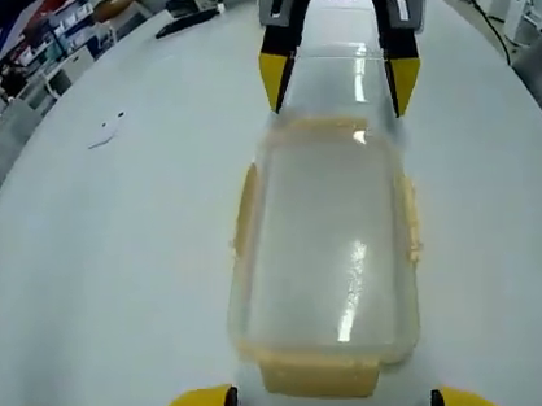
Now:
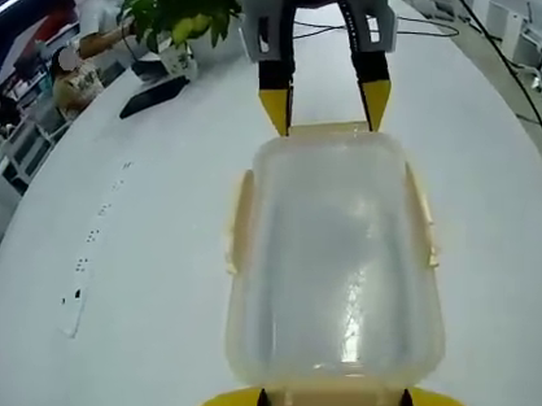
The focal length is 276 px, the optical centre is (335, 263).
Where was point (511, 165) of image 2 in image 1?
[471, 49]
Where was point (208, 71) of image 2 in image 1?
[233, 9]
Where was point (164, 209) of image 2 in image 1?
[210, 59]
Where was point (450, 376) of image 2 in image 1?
[425, 112]
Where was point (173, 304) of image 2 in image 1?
[215, 90]
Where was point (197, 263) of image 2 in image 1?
[239, 71]
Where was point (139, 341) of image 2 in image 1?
[179, 114]
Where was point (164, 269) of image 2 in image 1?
[210, 79]
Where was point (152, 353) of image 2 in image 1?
[190, 115]
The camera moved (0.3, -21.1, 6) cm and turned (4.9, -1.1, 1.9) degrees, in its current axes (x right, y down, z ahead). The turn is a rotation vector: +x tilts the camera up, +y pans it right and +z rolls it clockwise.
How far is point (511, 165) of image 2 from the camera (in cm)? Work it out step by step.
Match in image 1: (471, 49)
Lens distortion: too large to triangulate
Depth by eye ≈ 27.0 cm
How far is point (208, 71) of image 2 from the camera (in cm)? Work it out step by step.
Match in image 1: (233, 9)
Lens distortion: too large to triangulate
Depth by eye ≈ 44.0 cm
